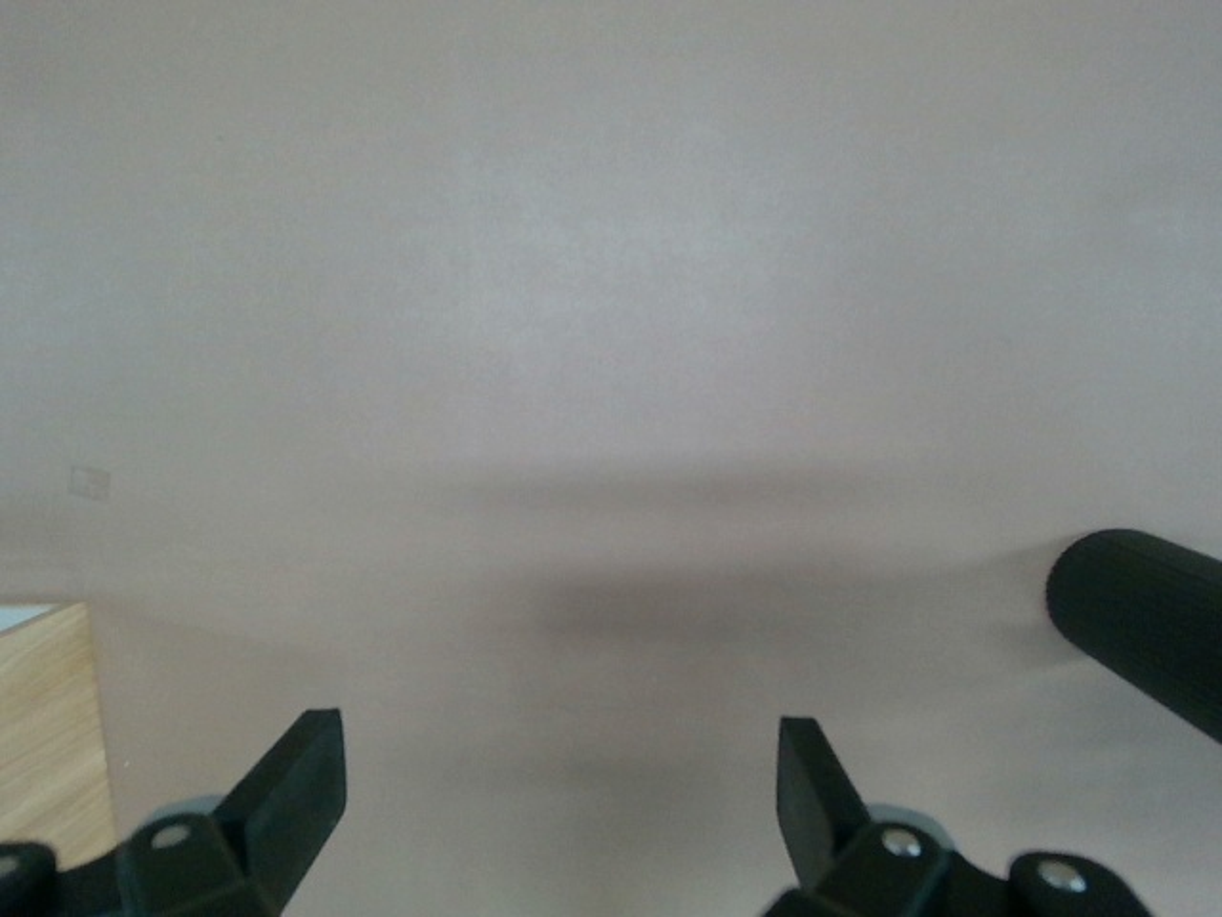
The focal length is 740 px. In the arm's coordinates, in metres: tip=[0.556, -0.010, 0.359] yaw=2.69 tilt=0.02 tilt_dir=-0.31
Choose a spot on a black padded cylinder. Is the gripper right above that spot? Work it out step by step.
Black padded cylinder: pixel (1146, 619)
Where the gripper would land: (607, 485)
Gap right in the image: about 0.318 m
Gap up in the image: about -0.067 m
Image right, in the arm's axes = (cos(yaw), sin(yaw)) = (cos(2.69), sin(2.69)) = (-0.900, 0.436)
Image up, in the arm's axes = (-sin(yaw), cos(yaw)) = (-0.436, -0.900)
Move = gap right * image right + gap up * image up = 0.318 * (-0.900, 0.436) + (-0.067) * (-0.436, -0.900) = (-0.257, 0.199) m
New position = tip + move = (0.556, -0.010) + (-0.257, 0.199) = (0.299, 0.189) m
Length of the move = sqrt((-0.257)^2 + 0.199^2) = 0.325 m
Lined up (within 0.02 m)? 0.325 >= 0.02, so no
